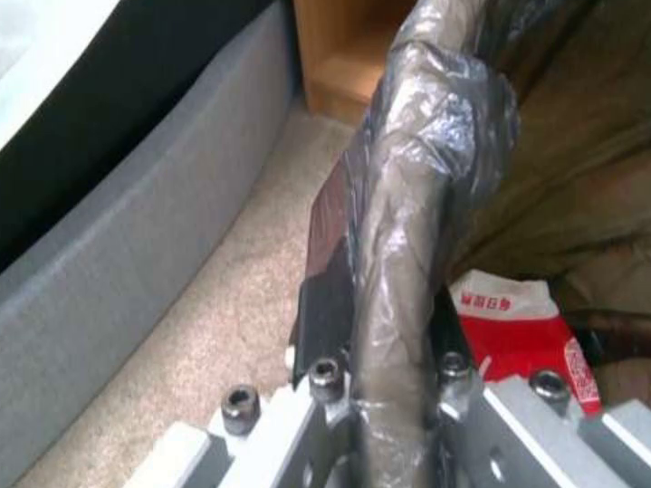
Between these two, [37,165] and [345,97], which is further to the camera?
[345,97]

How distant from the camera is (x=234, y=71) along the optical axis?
62.1 cm

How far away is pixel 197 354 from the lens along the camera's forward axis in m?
0.571

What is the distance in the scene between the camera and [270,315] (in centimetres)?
59.4

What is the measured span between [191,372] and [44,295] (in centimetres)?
17.9

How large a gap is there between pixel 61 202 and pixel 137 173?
0.085m

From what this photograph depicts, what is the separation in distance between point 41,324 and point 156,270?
141 millimetres

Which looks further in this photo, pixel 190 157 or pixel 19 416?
pixel 190 157

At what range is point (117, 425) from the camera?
0.527 meters

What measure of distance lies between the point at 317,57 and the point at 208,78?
0.777ft

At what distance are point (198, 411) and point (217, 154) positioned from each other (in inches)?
10.19

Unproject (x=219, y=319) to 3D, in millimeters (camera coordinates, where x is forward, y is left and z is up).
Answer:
(598, 142, -76)

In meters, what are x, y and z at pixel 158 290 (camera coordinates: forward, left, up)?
(0.583, 0.218, -0.045)

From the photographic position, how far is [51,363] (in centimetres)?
48.0

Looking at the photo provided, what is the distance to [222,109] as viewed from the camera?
60.8cm

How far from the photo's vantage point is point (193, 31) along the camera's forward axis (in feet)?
1.777

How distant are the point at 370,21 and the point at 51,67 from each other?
586 mm

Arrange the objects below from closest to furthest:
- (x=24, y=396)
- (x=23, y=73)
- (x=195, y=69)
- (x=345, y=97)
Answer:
1. (x=23, y=73)
2. (x=24, y=396)
3. (x=195, y=69)
4. (x=345, y=97)

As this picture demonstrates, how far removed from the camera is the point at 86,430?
524 millimetres

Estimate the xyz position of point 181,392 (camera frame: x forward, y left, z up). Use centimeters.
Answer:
(54.5, 17.7, -13.7)

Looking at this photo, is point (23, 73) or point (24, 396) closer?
point (23, 73)

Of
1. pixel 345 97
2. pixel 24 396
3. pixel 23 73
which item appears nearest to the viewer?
pixel 23 73

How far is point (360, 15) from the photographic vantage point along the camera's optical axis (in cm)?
81.1
